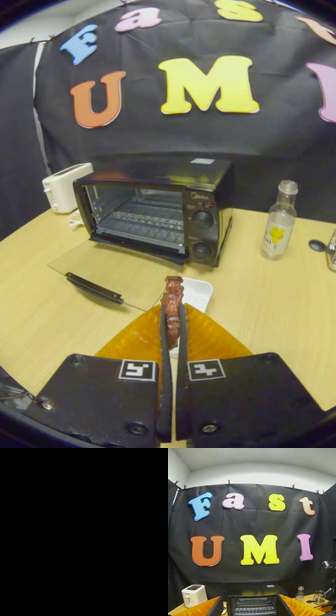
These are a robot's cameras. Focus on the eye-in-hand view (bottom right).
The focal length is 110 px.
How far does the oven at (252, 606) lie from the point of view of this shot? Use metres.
0.551

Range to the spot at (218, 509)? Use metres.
1.052

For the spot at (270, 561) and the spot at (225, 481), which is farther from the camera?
spot at (225, 481)

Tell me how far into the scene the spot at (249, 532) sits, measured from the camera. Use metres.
0.999

